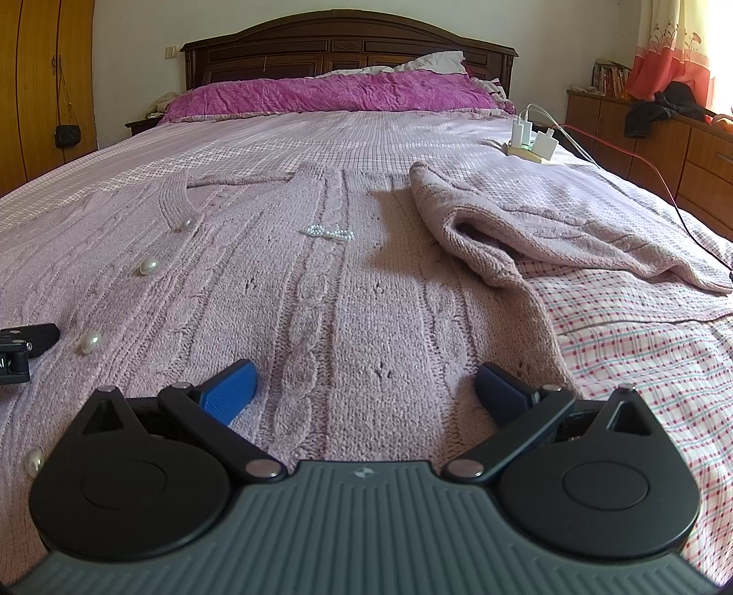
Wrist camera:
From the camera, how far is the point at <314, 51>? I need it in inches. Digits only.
67.5
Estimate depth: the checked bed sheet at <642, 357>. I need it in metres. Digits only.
0.130
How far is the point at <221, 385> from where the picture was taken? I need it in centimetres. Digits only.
9.7
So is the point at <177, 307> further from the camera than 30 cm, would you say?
nope
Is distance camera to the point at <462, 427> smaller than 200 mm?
yep
